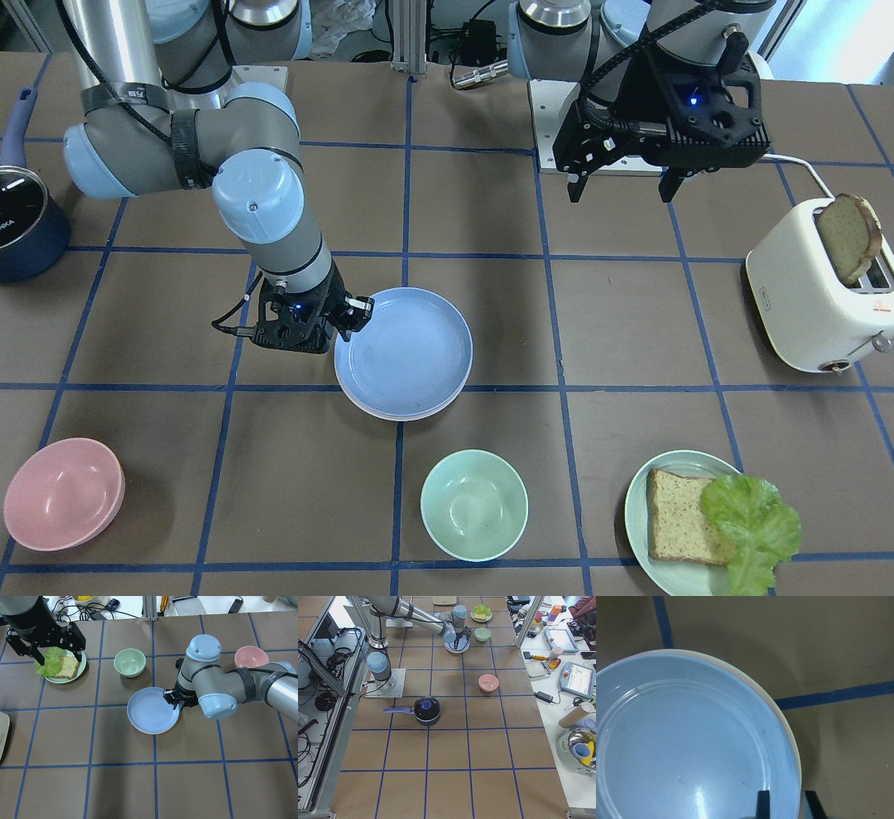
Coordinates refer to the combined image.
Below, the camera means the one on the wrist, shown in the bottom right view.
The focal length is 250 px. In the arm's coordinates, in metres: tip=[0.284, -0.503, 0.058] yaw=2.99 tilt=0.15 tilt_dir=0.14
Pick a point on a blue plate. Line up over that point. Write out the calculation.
Blue plate: pixel (686, 759)
Going straight down, the gripper lands at: (789, 790)
Offset right in the image: about -0.090 m
Offset up in the image: about 0.017 m
Image right, in the arm's axes = (cos(yaw), sin(yaw)) = (cos(2.99), sin(2.99)) = (-0.989, 0.151)
Image up, in the arm's axes = (-sin(yaw), cos(yaw)) = (-0.151, -0.989)
Move = offset right * image right + offset up * image up = -0.090 * (-0.989, 0.151) + 0.017 * (-0.151, -0.989) = (0.086, -0.030) m
New position = tip + move = (0.284, -0.503) + (0.086, -0.030) = (0.370, -0.533) m
Length of the move = sqrt(0.086^2 + (-0.030)^2) = 0.091 m
Lined up already (within 0.02 m)? 0.091 >= 0.02, so no
